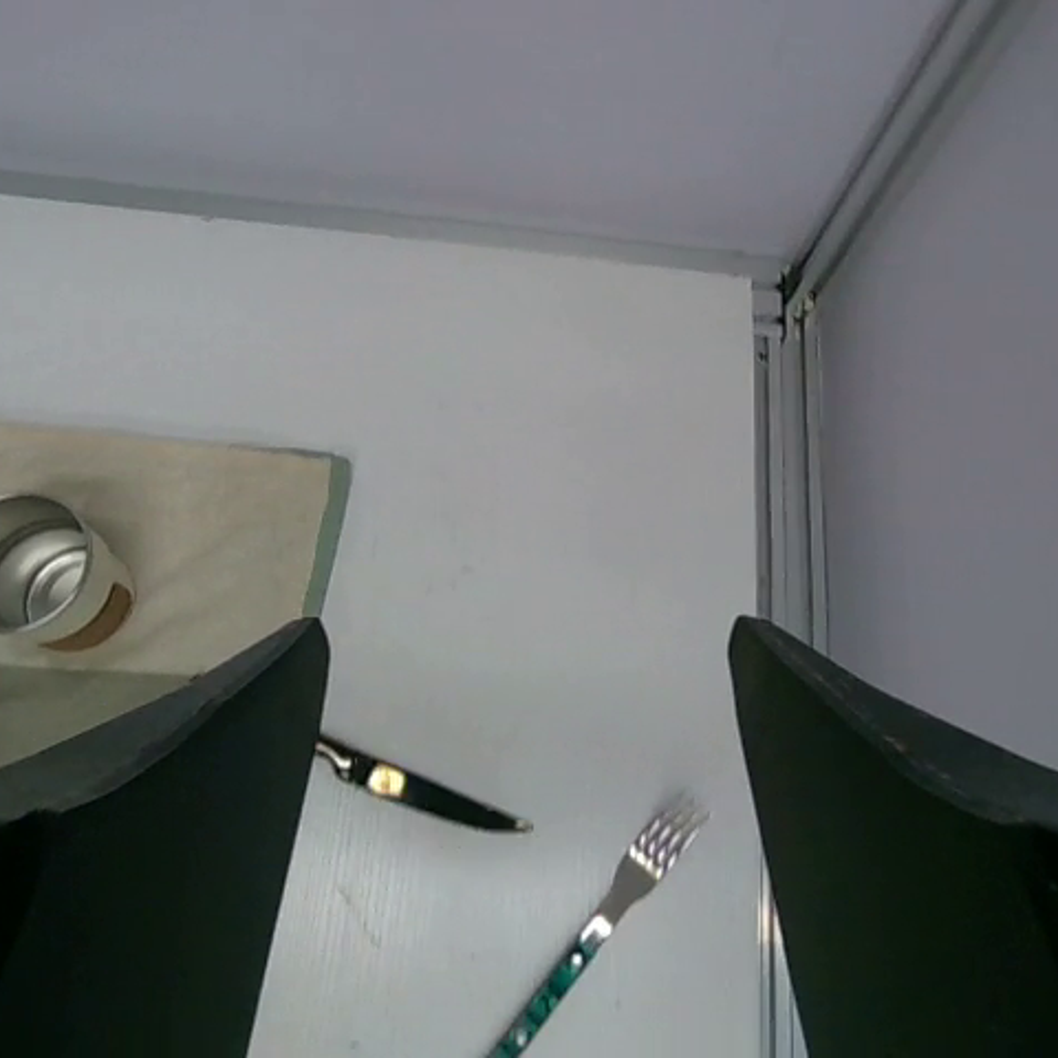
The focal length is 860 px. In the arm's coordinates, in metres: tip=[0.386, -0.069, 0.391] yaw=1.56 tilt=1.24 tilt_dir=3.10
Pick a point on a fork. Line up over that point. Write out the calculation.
Fork: at (671, 832)
Spot straight below the gripper: (475, 793)
Gap right in the image ≈ 0.116 m
Gap up in the image ≈ -0.021 m
Image right, in the arm's axes = (cos(yaw), sin(yaw)) = (cos(1.56), sin(1.56)) = (0.011, 1.000)
Image up, in the arm's axes = (-sin(yaw), cos(yaw)) = (-1.000, 0.011)
Move = gap right · image right + gap up · image up = 0.116 · (0.011, 1.000) + (-0.021) · (-1.000, 0.011) = (0.022, 0.116) m
Target = tip + move = (0.386, -0.069) + (0.022, 0.116) = (0.408, 0.047) m
Length of the move = √(0.022² + 0.116²) = 0.118 m
Lined up before the move (within 0.02 m)? 0.118 ≥ 0.02, so no
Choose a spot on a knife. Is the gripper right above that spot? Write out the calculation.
Knife: at (386, 781)
Spot straight below the gripper: (475, 793)
Gap right in the image ≈ -0.051 m
Gap up in the image ≈ 0.006 m
Image right, in the arm's axes = (cos(yaw), sin(yaw)) = (cos(1.56), sin(1.56)) = (0.011, 1.000)
Image up, in the arm's axes = (-sin(yaw), cos(yaw)) = (-1.000, 0.011)
Move = gap right · image right + gap up · image up = -0.051 · (0.011, 1.000) + 0.006 · (-1.000, 0.011) = (-0.007, -0.051) m
Target = tip + move = (0.386, -0.069) + (-0.007, -0.051) = (0.379, -0.120) m
Length of the move = √((-0.007)² + (-0.051)²) = 0.051 m
Lined up (within 0.02 m)? 0.051 ≥ 0.02, so no
